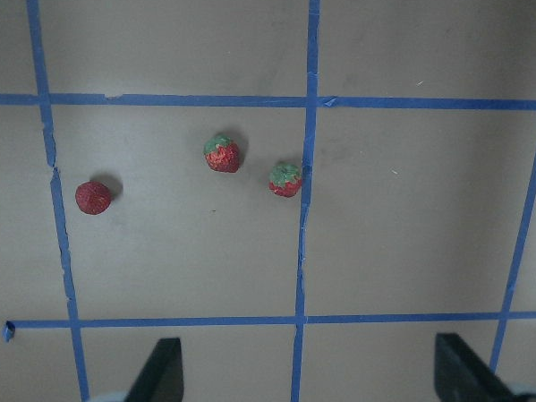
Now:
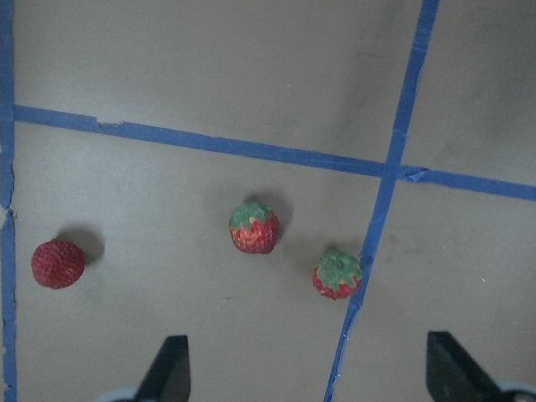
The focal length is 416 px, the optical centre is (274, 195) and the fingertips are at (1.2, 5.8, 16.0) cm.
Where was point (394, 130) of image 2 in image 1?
[307, 72]
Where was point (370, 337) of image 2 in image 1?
[321, 226]
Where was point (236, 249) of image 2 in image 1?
[211, 170]
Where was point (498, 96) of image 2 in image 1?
[375, 38]
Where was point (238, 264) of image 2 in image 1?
[217, 185]
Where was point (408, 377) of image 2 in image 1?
[356, 254]
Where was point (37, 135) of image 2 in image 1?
[66, 112]
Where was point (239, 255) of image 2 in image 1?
[217, 178]
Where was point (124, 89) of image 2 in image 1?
[120, 71]
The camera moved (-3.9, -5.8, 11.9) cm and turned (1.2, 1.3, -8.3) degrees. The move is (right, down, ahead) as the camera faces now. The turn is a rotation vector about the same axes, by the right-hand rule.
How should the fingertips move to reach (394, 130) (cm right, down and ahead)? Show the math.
Match in image 1: (307, 72)
Lens distortion: small
With the camera's turn undone = (307, 72) rotated by (-1.2, -1.3, 8.3) degrees = (314, 87)
Parallax in x = 314 - 394 = -80 px
Pixels from centre = 314 - 274 = 40 px
Depth = (focal length × move right - pixels from centre × move ahead) / parallax = (416 × (-3.9) - 40 × 11.9) / (-80) = (-1622.4 - 476) / (-80) = -2098.4 / (-80) = 26.2 cm
Right of the camera = (x - centre x) × depth / focal length = (394 - 274) × 26.2 / 416 = 7.6 cm
Down from the camera = (y - centre y) × depth / focal length = (130 - 195) × 26.2 / 416 = -4.1 cm
From the fingertips = (right, down, depth) - fingertips = (7.6, -4.1, 26.2) - (1.2, 5.8, 16.0) = (6.4, -9.9, 10.2) cm
Would the fingertips close on that exact spot? no
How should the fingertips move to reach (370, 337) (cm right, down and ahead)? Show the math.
Match in image 1: (321, 226)
Lens distortion: small
With the camera's turn undone = (321, 226) rotated by (-1.2, -1.3, 8.3) degrees = (306, 240)
Parallax in y = 240 - 337 = -97 px
Pixels from centre = 240 - 195 = 45 px
Depth = (focal length × move down - pixels from centre × move ahead) / parallax = (416 × (-5.8) - 45 × 11.9) / (-97) = (-2412.8 - 535.5) / (-97) = -2948.3 / (-97) = 30.4 cm
Right of the camera = (x - centre x) × depth / focal length = (370 - 274) × 30.4 / 416 = 7.0 cm
Down from the camera = (y - centre y) × depth / focal length = (337 - 195) × 30.4 / 416 = 10.4 cm
From the fingertips = (right, down, depth) - fingertips = (7.0, 10.4, 30.4) - (1.2, 5.8, 16.0) = (5.8, 4.6, 14.4) cm
Would the fingertips close on that exact spot? no
